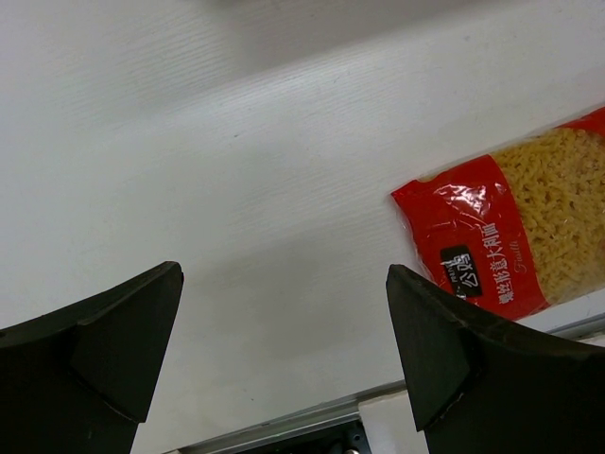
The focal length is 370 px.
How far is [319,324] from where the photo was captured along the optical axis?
377 mm

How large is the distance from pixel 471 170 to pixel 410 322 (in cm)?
23.8

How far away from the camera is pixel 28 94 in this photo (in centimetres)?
31.3

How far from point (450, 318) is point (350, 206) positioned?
26.0 cm

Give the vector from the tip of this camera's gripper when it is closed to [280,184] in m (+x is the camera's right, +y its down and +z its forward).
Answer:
(-0.008, -0.058, 0.190)

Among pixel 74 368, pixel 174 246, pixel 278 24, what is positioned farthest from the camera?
pixel 174 246

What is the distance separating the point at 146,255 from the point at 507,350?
0.341m

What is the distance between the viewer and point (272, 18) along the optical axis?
0.302 metres

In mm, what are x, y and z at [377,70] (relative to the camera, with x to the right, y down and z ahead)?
(70, -137, 315)

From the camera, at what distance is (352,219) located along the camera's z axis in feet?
1.145

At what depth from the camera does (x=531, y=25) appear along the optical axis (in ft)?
1.015

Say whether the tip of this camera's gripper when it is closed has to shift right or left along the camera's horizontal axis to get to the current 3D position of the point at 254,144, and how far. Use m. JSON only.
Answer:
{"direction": "left", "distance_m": 0.031}

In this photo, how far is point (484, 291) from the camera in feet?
1.042

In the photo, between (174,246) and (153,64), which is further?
(174,246)

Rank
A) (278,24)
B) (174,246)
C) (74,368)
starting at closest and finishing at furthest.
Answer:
(74,368)
(278,24)
(174,246)

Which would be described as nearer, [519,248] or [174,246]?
[519,248]

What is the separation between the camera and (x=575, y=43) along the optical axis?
31.4 centimetres

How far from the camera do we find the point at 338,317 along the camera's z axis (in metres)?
0.375

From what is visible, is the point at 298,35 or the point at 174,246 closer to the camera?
the point at 298,35

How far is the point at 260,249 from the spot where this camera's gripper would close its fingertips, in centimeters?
20.7

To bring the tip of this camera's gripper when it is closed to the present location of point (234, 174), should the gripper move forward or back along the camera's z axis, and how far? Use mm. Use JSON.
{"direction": "forward", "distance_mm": 186}

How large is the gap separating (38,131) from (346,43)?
10.93 inches

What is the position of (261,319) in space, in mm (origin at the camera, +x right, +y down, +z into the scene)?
(-34, 89, 374)

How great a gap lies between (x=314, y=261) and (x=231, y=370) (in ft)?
0.486

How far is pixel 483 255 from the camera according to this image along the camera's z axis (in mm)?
311

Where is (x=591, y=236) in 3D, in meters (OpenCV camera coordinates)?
(0.250, 0.005, 0.310)

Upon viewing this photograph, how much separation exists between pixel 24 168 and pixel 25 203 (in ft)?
0.106
